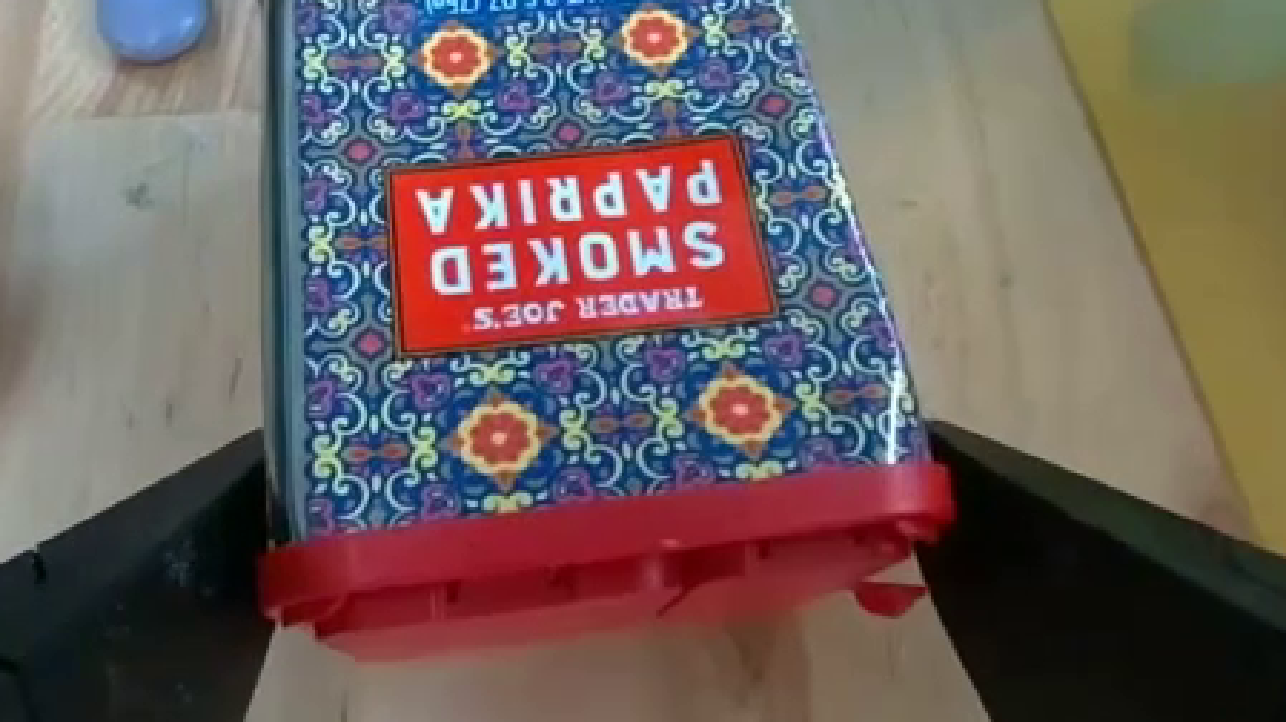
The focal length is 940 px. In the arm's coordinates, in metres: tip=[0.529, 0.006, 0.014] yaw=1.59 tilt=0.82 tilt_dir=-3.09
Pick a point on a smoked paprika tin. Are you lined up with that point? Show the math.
Smoked paprika tin: at (582, 239)
Going straight down, the gripper lands at: (623, 475)
Error right in the image ~ -0.005 m
Error up in the image ~ 0.013 m
Image right, in the arm's axes = (cos(yaw), sin(yaw)) = (cos(1.59), sin(1.59)) = (-0.019, 1.000)
Image up, in the arm's axes = (-sin(yaw), cos(yaw)) = (-1.000, -0.019)
Move = error right * image right + error up * image up = -0.005 * (-0.019, 1.000) + 0.013 * (-1.000, -0.019) = (-0.013, -0.005) m
Target = tip + move = (0.529, 0.006) + (-0.013, -0.005) = (0.516, 0.001) m
Length of the move = sqrt((-0.013)**2 + (-0.005)**2) = 0.014 m
Lined up (within 0.02 m)? 0.014 < 0.02, so yes
